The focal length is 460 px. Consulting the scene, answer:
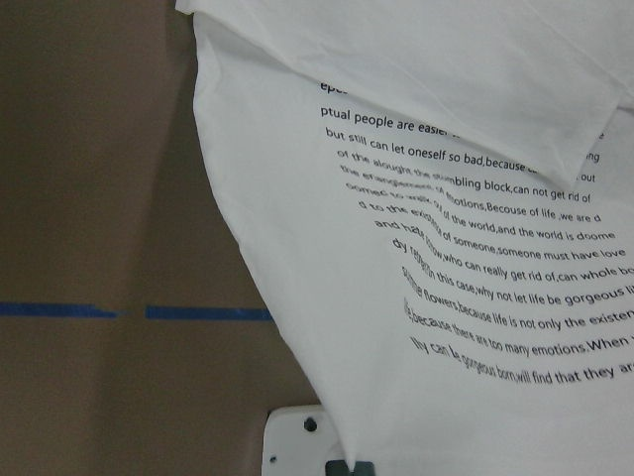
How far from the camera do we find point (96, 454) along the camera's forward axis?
370mm

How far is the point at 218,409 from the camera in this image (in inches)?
15.49

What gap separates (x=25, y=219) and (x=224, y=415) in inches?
8.72

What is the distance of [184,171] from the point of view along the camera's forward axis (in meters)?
0.372

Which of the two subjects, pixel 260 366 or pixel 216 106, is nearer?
pixel 216 106

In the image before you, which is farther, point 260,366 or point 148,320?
point 260,366

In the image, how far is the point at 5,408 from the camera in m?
0.349

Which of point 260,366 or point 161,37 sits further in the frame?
point 260,366

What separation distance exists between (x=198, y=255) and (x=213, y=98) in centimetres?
12.8

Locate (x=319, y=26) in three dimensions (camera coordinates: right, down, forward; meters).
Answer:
(0.002, -0.180, 0.387)

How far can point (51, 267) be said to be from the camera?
35.0 centimetres

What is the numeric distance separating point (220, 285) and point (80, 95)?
180mm

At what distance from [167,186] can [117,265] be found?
73 mm

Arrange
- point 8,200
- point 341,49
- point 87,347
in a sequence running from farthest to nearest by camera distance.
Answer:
point 341,49
point 87,347
point 8,200

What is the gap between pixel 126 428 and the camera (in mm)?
374

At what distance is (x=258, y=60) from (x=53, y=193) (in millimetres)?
190

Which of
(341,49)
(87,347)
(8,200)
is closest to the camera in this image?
(8,200)

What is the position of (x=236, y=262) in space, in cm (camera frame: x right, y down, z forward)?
(-6.8, 1.8, 38.8)

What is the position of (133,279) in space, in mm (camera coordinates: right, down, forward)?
(-147, 31, 367)

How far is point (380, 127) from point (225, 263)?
0.171 m

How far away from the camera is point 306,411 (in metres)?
0.398

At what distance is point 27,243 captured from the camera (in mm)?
344

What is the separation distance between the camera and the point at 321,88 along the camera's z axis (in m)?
0.384
